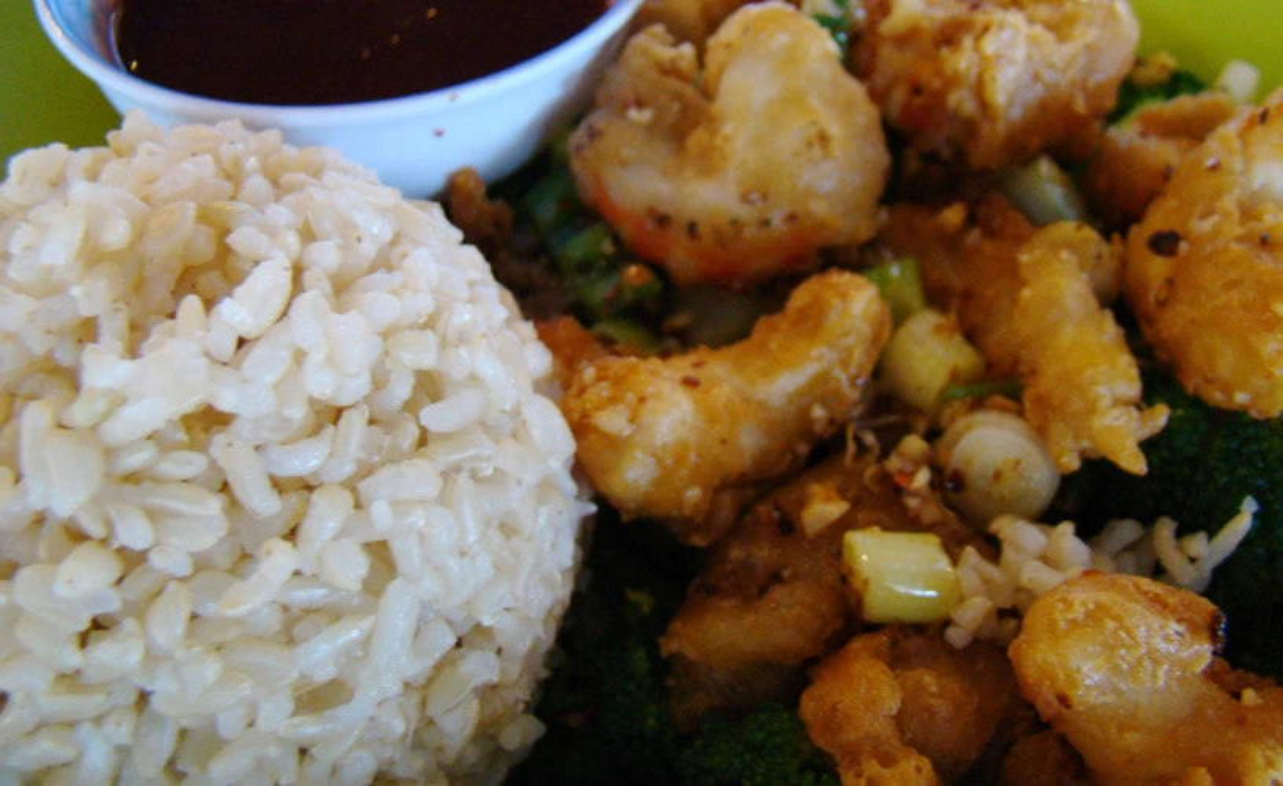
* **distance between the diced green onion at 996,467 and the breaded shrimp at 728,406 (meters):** 0.04
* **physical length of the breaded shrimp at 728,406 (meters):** 0.05
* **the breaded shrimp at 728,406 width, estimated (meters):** 0.02
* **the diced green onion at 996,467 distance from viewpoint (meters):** 0.22
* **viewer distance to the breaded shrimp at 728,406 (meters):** 0.21
